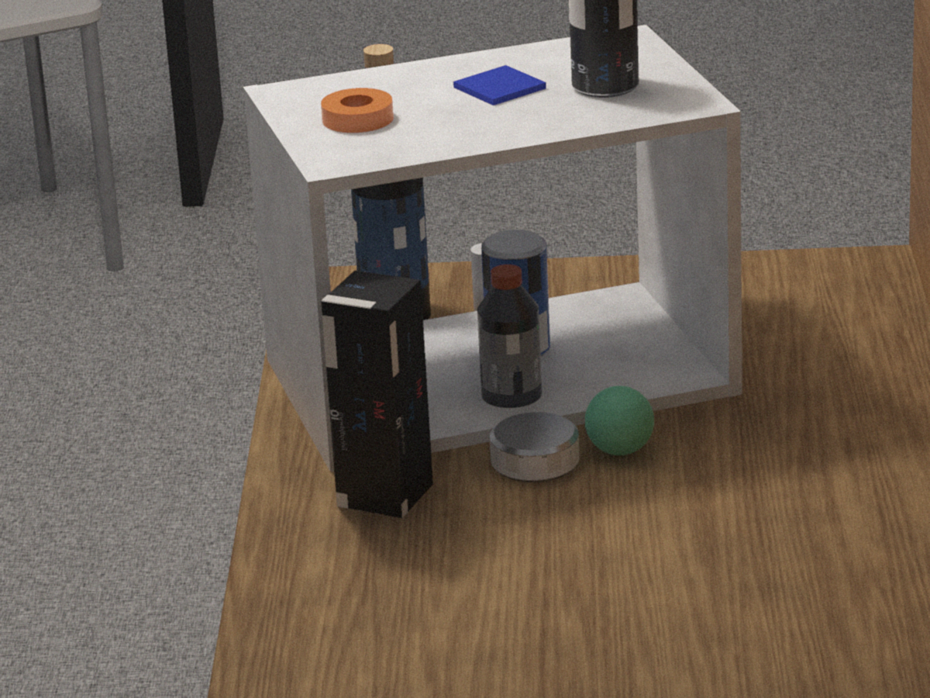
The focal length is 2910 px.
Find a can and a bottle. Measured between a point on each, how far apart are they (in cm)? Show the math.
Can: at (534, 447), depth ≈ 274.9 cm
Bottle: at (509, 342), depth ≈ 283.6 cm
Difference in the image plane ≈ 10.2 cm
Depth difference = 283.6 - 274.9 = 8.7 cm
Distance = √(difference in the image plane² + depth difference²) = √(10.2² + 8.7²) = 13.4 cm
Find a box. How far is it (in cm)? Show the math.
Position in the image: (377, 392)
Edges: (369, 272), (384, 514)
Size in the image = √((384 - 369)² + (514 - 272)²) = 242 px
Actual size ≈ 22.8 cm
Distance from the camera = focal length · actual size / size in the image = 2910 · 22.8 / 242 = 274.2 cm
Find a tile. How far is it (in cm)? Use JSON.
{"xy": [499, 84], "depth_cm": 284.0}
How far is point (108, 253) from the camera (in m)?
4.796
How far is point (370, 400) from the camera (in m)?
2.665
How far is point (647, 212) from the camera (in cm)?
304.6
